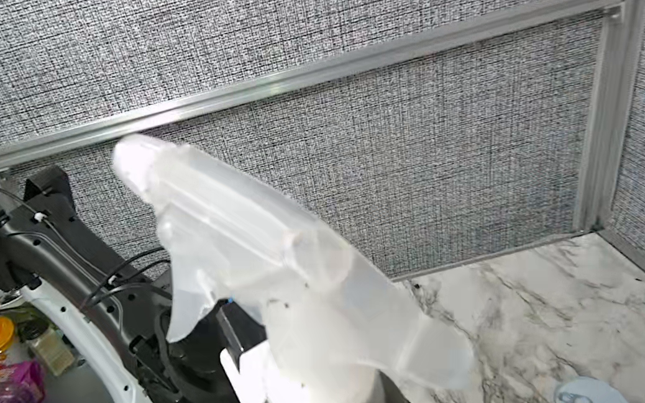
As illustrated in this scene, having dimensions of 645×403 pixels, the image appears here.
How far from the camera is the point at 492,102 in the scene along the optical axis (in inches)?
29.09

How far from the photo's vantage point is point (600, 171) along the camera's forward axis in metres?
0.79

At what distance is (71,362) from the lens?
76.0 centimetres

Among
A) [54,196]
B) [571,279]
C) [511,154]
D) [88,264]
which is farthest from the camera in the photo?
[511,154]

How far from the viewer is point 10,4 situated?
566 mm

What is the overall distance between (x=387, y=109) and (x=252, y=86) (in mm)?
228

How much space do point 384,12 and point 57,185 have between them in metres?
0.51

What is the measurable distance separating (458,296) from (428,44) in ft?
1.30

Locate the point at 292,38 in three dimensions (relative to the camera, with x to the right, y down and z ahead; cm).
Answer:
(-4.9, -23.2, 64.5)

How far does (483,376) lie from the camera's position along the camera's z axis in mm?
610

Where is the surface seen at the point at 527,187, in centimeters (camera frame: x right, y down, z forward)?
(38.8, -2.3, 82.3)

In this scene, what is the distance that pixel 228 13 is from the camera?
0.62m

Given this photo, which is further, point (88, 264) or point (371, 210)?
point (371, 210)

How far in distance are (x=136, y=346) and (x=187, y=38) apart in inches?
17.79

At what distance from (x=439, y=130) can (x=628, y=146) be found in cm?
31.2

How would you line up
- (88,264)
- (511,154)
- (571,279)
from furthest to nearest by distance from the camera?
(511,154) > (571,279) > (88,264)

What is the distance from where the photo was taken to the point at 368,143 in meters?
0.74

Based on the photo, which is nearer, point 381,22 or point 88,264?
point 88,264

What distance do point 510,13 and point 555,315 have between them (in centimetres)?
44.2

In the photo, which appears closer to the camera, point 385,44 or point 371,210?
point 385,44

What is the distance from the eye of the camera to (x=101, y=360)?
0.44m

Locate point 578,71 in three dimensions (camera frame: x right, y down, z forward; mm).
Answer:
(425, -201, 735)

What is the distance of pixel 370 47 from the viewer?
0.66 m
